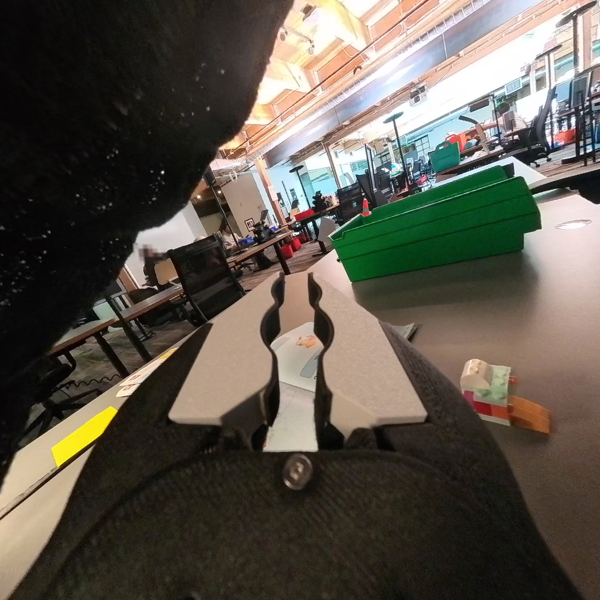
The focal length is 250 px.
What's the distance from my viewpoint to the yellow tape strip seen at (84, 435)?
Estimated at 0.349 meters.
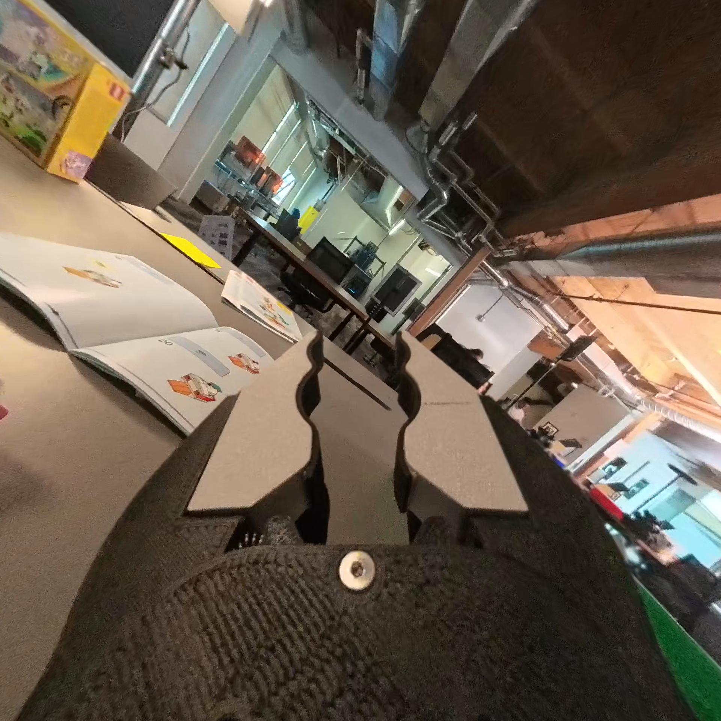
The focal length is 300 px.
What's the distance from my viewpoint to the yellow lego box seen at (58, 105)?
Estimated at 0.349 meters.
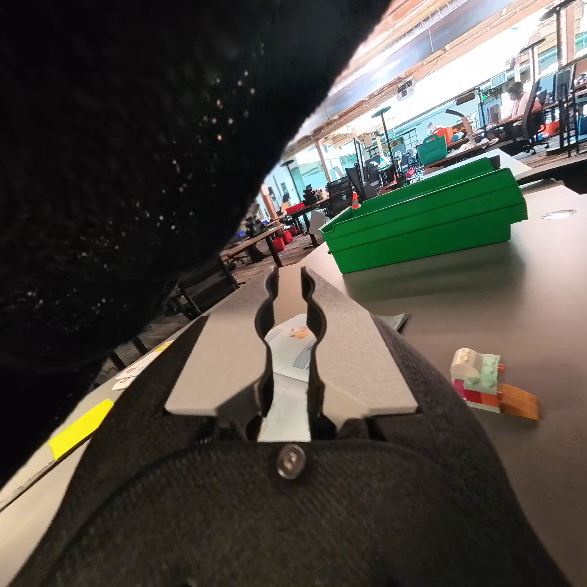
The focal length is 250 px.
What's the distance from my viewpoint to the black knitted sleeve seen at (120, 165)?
Estimated at 0.060 meters.
